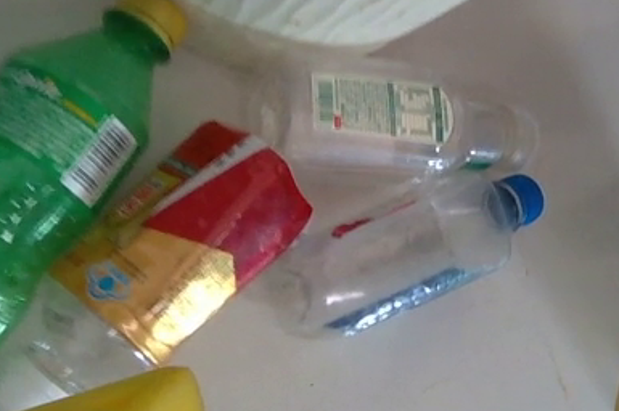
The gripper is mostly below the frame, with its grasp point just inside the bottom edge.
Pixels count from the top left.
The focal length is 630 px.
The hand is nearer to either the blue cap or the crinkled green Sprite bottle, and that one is the crinkled green Sprite bottle.
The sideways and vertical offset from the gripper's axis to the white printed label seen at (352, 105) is 0.9 inches to the left and 1.1 inches down.
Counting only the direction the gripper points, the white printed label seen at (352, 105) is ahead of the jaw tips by 7.9 inches.
